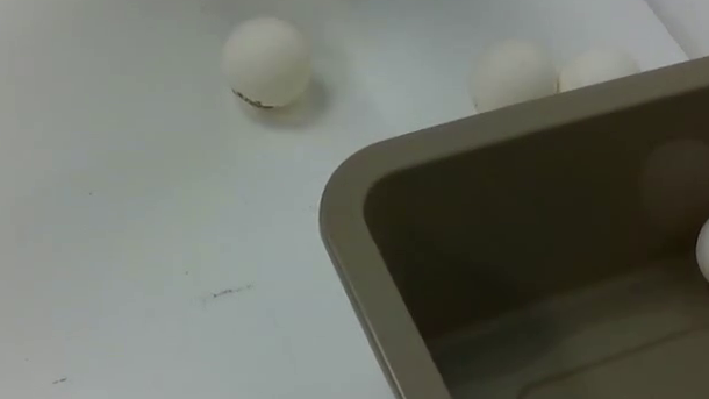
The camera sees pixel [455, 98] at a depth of 50 centimetres.
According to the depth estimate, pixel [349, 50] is 52 centimetres from the camera.
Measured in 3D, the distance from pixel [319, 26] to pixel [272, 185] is 11 centimetres.
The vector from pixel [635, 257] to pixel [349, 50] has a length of 18 centimetres.
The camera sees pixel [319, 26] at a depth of 53 centimetres.
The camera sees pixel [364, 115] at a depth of 49 centimetres.
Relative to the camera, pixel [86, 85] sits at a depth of 50 centimetres.
